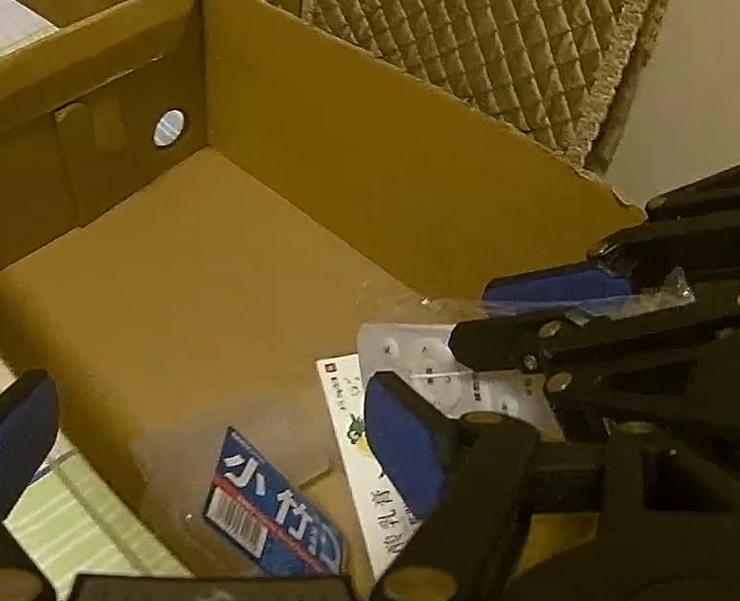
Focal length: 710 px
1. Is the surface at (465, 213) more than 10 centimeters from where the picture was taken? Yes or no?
yes
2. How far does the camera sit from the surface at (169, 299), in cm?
about 37.4 centimeters
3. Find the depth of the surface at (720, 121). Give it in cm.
about 70.5 centimeters
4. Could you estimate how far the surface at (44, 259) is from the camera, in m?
about 0.374 meters
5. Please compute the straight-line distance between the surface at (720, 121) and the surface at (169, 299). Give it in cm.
about 63.2 centimeters
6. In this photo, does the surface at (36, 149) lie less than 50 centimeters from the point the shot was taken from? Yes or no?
yes
